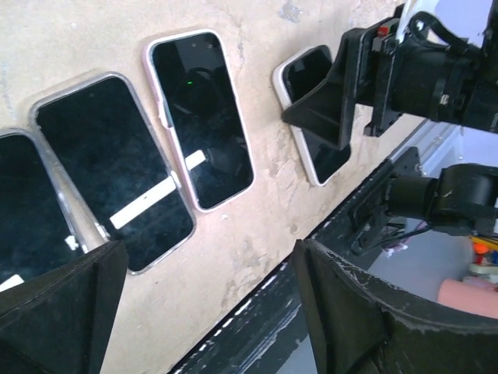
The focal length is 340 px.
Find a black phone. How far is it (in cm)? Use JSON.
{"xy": [92, 121], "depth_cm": 23.8}
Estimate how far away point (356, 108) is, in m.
0.451
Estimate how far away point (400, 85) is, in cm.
27.3
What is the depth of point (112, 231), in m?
0.258
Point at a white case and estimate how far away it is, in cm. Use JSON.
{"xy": [163, 111], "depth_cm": 27.2}
